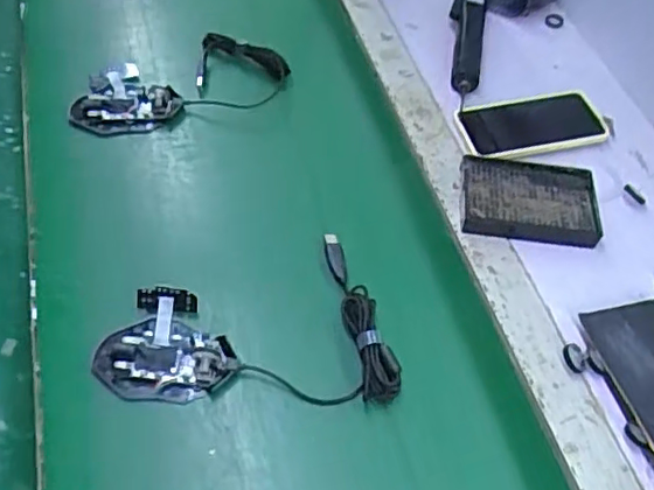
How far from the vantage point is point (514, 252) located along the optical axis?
0.681 metres

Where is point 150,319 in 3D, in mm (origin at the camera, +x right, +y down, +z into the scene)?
(-154, 65, 609)

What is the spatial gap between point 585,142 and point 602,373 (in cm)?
28.2

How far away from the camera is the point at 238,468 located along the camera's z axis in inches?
21.52

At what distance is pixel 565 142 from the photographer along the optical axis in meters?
0.761

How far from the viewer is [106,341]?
0.593 m

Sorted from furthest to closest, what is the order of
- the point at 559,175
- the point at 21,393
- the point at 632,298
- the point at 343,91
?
the point at 343,91 > the point at 559,175 > the point at 632,298 > the point at 21,393

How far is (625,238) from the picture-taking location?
69.3 cm

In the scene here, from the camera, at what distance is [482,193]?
2.324 ft

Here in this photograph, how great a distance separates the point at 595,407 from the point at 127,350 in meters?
0.398

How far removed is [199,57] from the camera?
802 mm

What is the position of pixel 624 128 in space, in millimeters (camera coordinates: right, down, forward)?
(336, -132, 790)

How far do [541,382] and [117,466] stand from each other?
0.358 meters

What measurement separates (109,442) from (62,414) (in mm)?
48

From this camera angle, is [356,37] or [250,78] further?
[356,37]

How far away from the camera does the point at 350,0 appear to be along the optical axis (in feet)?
2.972

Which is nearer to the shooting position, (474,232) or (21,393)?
(21,393)

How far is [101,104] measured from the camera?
75.1 centimetres

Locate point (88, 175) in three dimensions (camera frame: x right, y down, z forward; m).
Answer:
(-0.242, -0.070, 0.708)

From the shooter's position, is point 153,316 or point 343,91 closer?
point 153,316

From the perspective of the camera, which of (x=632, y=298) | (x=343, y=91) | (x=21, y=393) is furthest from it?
(x=343, y=91)

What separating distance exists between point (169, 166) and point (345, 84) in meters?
0.253

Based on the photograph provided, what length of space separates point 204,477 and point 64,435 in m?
0.121
